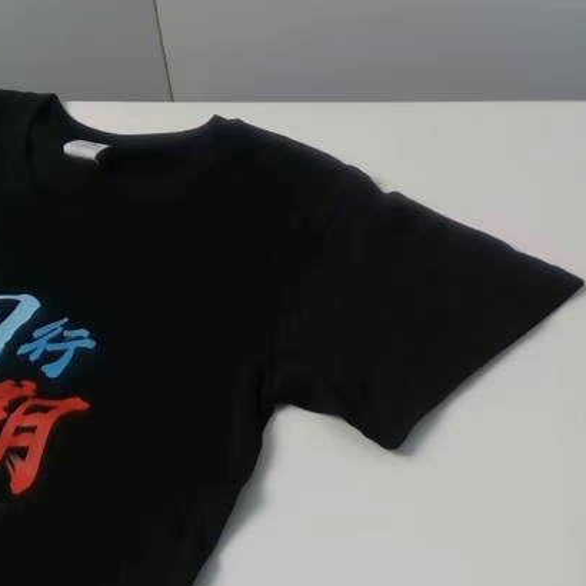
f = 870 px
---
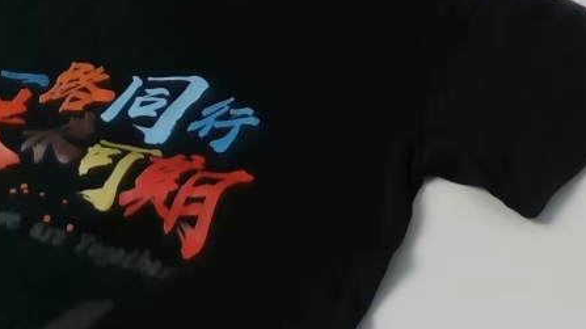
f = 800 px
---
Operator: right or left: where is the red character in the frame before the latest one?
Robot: left
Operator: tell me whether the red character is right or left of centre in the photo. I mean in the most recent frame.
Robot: left
